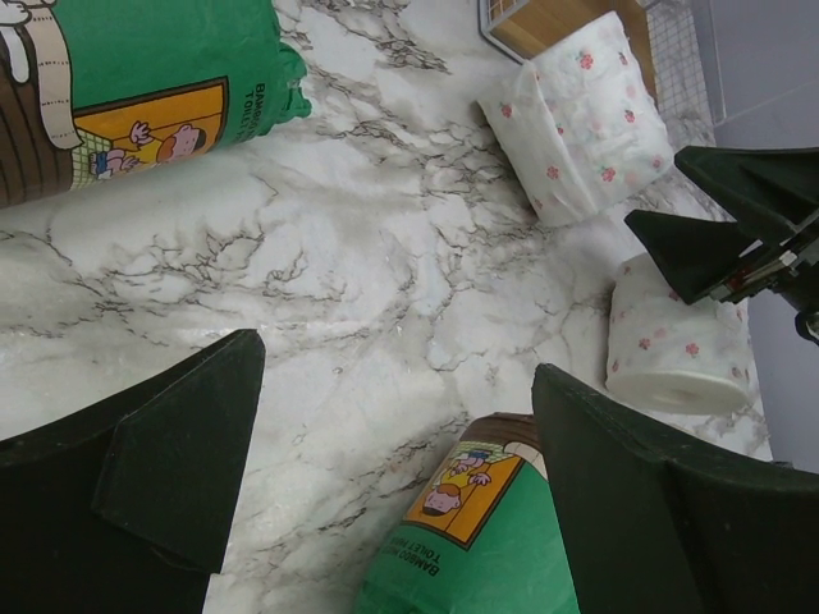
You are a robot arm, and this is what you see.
[request] Scrolling through this picture from its upper end, which of the white roll at pixel (681,357) or the green roll at pixel (120,88) do you come across first?
Options: the green roll | the white roll
[reply] the green roll
[request] From the camera's view, which side of the white roll at pixel (681,357) faces away from the green roll at pixel (120,88), left or right, so a sideways reach there won't hit the green roll at pixel (120,88)?
Options: right | left
[reply] right
[request] In the camera's view, should the gripper head right or left to get from the white roll at pixel (681,357) to the green roll at pixel (120,88)?
Options: left | right
[reply] left
[request] Considering only the white roll at pixel (681,357) and the green roll at pixel (120,88), is the green roll at pixel (120,88) in the background or the foreground?
Options: the foreground | the background
[reply] the foreground
